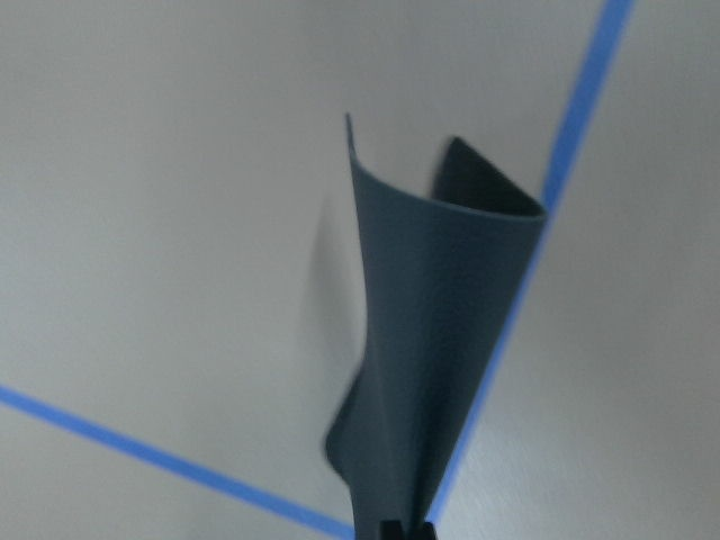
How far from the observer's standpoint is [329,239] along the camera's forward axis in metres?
0.249

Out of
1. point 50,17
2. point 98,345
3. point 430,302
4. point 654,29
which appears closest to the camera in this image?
point 430,302

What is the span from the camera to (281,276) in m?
0.256

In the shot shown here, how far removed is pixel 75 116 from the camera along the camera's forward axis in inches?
10.14

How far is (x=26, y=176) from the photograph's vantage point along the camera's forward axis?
0.268 meters

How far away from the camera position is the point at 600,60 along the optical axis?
0.704 ft

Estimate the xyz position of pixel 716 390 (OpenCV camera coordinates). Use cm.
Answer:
(16.1, 5.6, 23.4)

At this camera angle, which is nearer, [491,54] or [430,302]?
[430,302]

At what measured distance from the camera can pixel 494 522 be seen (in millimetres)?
260

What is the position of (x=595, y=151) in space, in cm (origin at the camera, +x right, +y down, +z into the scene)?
(10.1, -5.0, 22.2)

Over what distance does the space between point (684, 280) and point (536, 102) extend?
102mm

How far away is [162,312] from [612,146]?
229mm

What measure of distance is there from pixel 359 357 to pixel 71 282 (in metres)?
0.159

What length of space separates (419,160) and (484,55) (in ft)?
0.168

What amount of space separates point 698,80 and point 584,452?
0.172 meters

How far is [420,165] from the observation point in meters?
0.235

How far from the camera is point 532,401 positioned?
0.248m

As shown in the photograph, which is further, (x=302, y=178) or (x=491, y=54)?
(x=302, y=178)

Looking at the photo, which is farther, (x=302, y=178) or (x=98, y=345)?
(x=98, y=345)

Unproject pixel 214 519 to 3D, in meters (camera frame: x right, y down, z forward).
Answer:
(-0.081, 0.140, 0.289)

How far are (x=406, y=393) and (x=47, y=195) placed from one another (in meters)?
0.231

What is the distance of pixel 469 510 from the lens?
262 mm

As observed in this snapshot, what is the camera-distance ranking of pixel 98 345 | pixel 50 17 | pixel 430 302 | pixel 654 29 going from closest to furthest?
1. pixel 430 302
2. pixel 654 29
3. pixel 50 17
4. pixel 98 345
